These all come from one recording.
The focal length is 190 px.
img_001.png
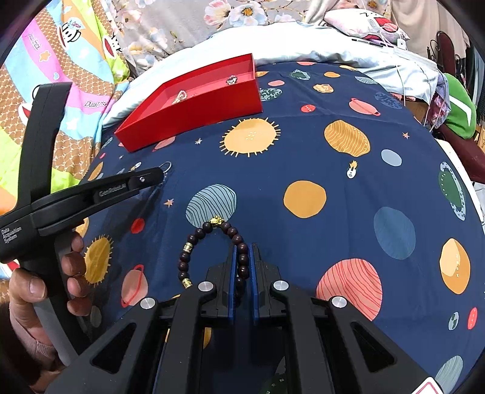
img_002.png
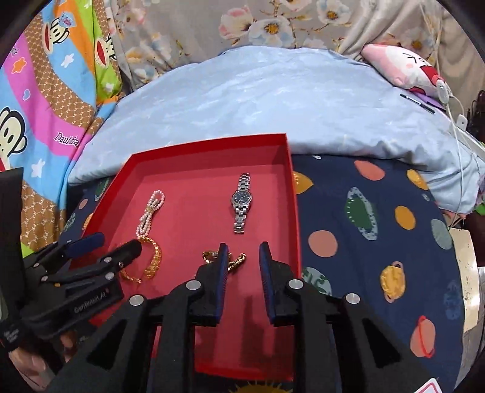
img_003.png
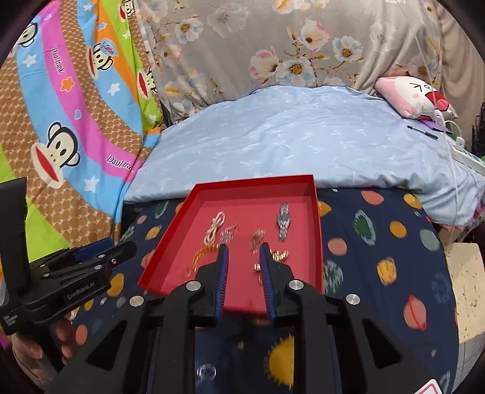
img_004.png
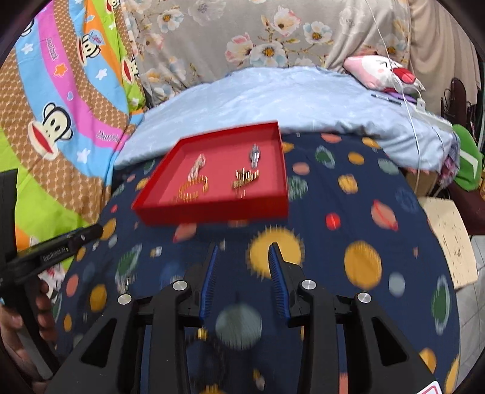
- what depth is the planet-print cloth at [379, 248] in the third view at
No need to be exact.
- 22 centimetres
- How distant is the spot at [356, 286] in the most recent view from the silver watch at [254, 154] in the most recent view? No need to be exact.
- 29 centimetres
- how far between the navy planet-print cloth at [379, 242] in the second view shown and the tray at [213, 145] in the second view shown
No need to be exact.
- 23 centimetres
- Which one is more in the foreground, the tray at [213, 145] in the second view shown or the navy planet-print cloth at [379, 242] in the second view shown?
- the navy planet-print cloth
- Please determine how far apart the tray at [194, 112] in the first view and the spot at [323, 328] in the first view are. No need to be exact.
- 26 centimetres
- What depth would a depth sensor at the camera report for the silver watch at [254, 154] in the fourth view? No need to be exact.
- 36 centimetres
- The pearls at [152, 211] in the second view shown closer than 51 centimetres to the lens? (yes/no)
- yes
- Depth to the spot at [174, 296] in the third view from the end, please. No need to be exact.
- 7 centimetres
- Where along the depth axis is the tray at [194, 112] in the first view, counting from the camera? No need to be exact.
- 23 centimetres
